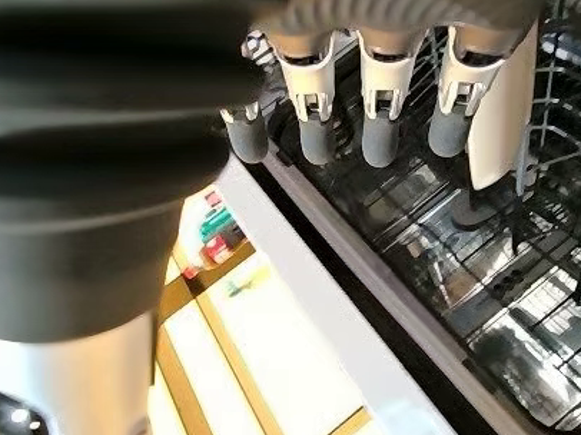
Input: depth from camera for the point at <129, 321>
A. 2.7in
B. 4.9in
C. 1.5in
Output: A.
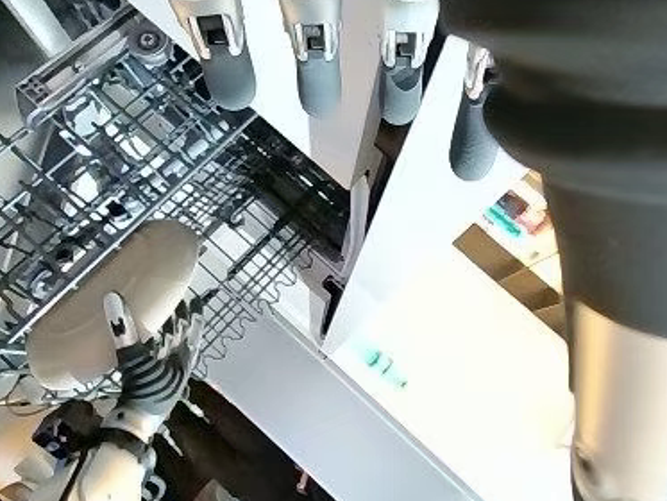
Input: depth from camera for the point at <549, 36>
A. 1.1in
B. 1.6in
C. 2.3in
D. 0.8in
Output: C.
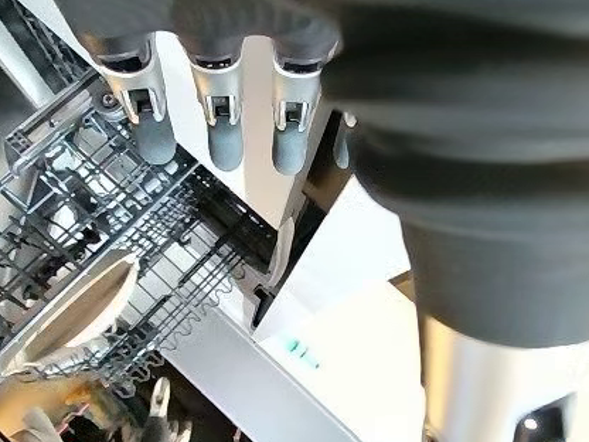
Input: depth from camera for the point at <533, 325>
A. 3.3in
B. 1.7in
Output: A.
